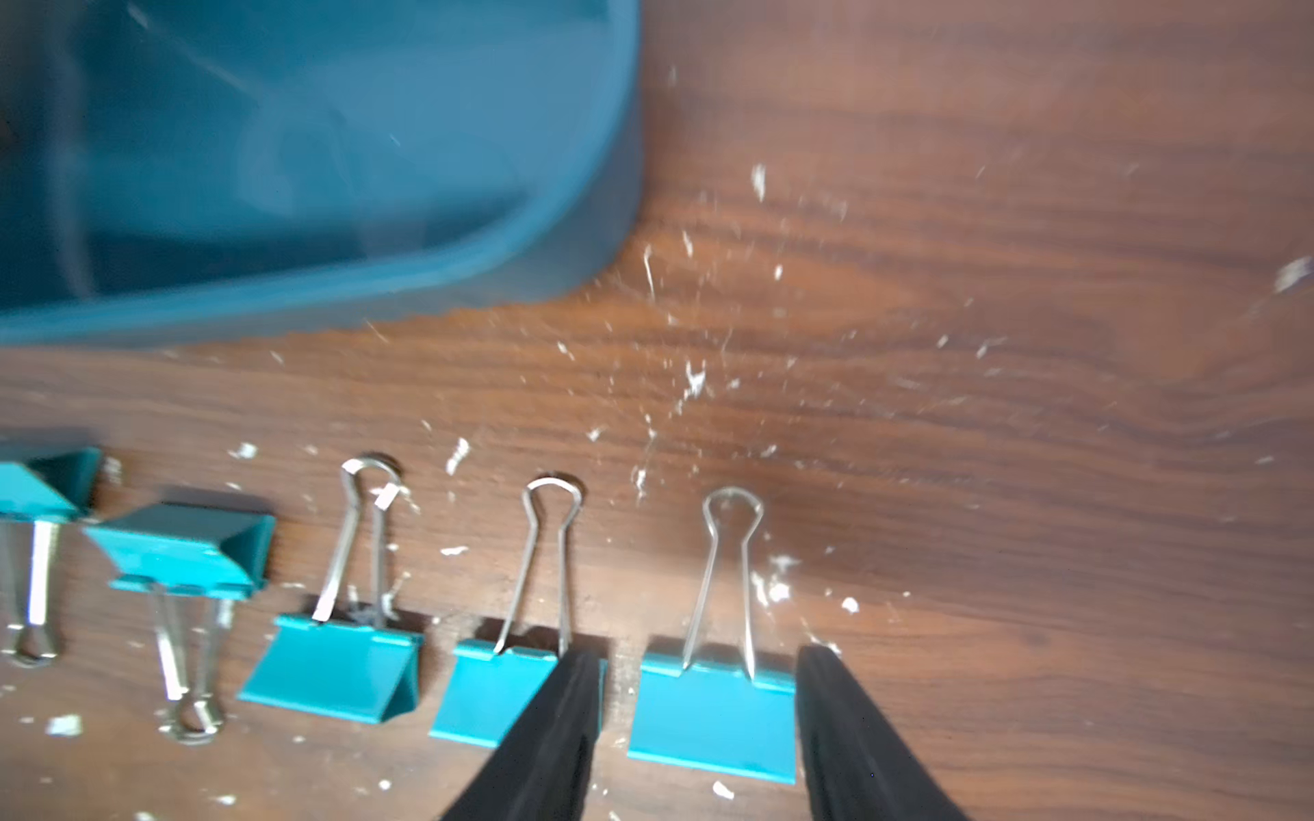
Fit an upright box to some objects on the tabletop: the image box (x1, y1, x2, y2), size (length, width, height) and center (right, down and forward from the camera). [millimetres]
teal binder clip: [238, 456, 423, 724], [78, 55, 18], [-109, 56, 167] mm

